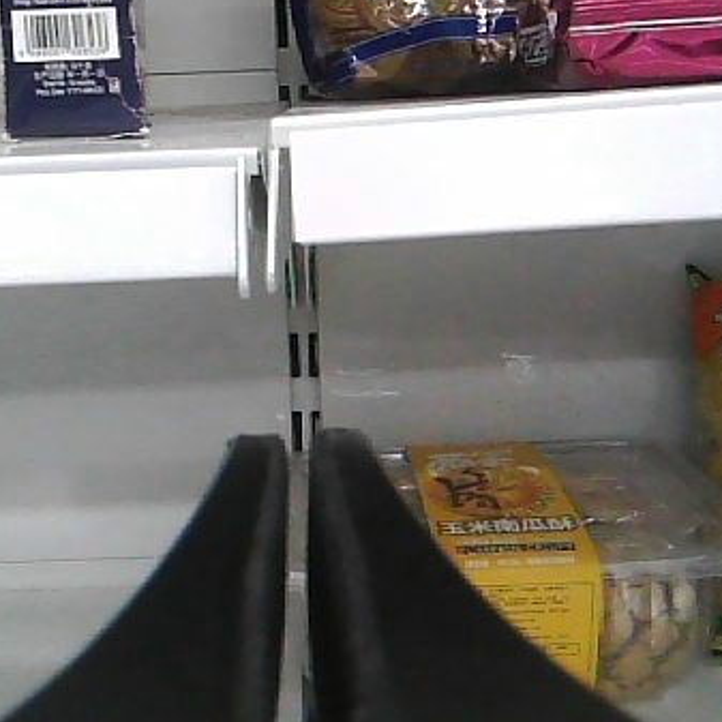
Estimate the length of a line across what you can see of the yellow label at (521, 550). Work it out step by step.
Actual span ≈ 14.9 cm
Endpoints: (462, 446), (595, 681)
Apparent span = √((595 - 462)² + (681 - 446)²) = 270 px
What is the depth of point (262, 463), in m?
0.11
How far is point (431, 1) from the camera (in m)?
0.49
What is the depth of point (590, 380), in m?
0.64
